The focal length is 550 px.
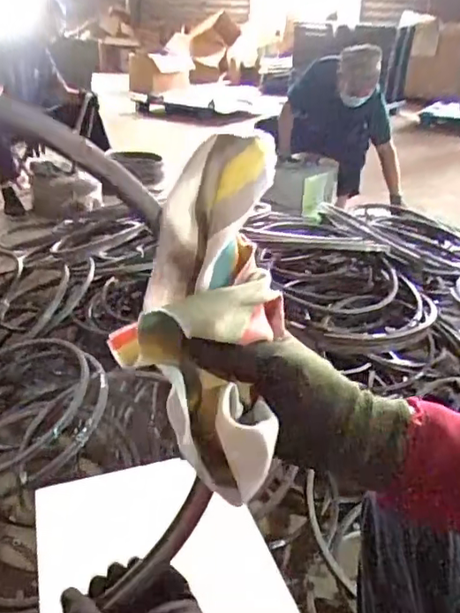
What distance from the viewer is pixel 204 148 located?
29.7cm

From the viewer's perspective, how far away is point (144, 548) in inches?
31.95

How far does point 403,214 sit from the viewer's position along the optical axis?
209.2 centimetres

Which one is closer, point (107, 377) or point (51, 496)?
point (51, 496)

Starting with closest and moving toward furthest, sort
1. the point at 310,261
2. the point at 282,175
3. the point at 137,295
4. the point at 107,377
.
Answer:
the point at 107,377 → the point at 310,261 → the point at 137,295 → the point at 282,175

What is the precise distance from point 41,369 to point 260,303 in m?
1.185

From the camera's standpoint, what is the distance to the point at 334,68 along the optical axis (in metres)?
2.477

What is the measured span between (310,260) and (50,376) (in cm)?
75.7

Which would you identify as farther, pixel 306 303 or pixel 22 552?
pixel 306 303

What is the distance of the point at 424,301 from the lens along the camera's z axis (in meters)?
1.482

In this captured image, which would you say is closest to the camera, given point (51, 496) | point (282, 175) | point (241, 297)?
point (241, 297)

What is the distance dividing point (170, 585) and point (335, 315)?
96.2 centimetres

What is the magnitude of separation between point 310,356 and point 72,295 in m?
1.443

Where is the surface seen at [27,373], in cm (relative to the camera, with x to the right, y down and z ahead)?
(-51.6, 17.1, 138.4)

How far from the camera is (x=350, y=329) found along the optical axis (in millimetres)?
1324

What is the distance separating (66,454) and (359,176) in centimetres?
213.8

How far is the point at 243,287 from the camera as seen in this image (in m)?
0.313

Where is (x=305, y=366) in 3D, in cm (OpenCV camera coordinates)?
(4.5, 3.6, 33.4)

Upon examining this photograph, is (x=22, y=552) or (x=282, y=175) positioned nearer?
(x=22, y=552)

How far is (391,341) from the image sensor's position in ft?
3.991

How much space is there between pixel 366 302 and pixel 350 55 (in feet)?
4.638

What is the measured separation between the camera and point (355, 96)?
2.298 m

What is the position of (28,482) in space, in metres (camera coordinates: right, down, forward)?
(-0.377, 0.329, 1.008)
